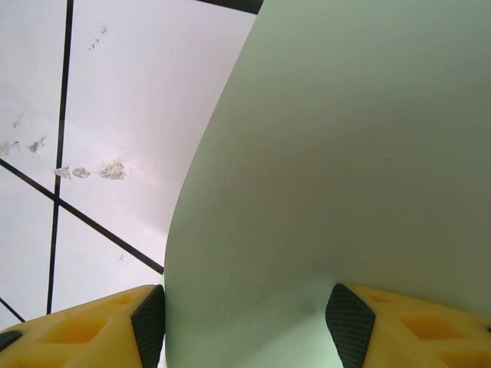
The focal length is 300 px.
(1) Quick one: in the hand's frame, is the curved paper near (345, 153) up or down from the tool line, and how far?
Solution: Up: 4.5 centimetres.
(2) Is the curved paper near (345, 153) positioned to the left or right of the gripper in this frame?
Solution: Right.
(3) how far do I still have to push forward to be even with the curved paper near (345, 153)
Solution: About 0.7 centimetres.
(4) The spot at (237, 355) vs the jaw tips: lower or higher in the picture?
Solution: Lower.
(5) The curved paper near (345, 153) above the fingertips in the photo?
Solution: Yes.
